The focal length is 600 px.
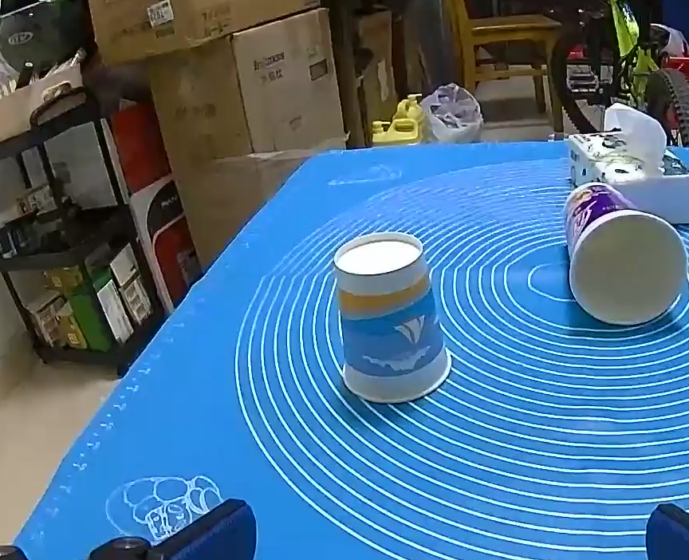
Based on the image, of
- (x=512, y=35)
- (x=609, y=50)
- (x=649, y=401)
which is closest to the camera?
(x=649, y=401)

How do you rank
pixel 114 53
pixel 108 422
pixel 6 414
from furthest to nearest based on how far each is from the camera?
pixel 6 414
pixel 114 53
pixel 108 422

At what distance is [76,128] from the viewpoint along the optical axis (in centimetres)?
117.8

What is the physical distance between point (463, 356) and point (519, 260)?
131mm

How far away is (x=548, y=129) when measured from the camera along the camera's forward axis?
86.50 inches

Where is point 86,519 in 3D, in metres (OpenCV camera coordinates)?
(-0.161, 0.135, 0.314)

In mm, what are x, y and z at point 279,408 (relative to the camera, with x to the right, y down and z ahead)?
(-42, 79, 371)

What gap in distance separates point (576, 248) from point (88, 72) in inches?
44.04

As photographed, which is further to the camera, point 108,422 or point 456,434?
point 108,422

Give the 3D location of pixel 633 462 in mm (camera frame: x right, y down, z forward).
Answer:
(149, 93, 273)

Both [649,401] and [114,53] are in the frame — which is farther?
[114,53]

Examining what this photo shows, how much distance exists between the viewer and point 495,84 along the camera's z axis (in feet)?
9.059

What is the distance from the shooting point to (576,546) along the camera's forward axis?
24.0 centimetres

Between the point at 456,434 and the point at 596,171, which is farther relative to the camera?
the point at 596,171

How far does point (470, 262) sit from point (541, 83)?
7.166 ft

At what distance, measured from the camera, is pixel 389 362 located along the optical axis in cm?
34.3

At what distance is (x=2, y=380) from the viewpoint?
128.4 centimetres

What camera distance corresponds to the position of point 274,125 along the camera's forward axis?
1.215 m

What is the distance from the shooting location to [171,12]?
979mm

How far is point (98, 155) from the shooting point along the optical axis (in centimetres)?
118.4

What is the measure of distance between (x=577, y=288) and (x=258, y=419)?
22.2 cm

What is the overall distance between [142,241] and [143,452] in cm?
101.7

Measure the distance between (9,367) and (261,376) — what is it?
1201 millimetres
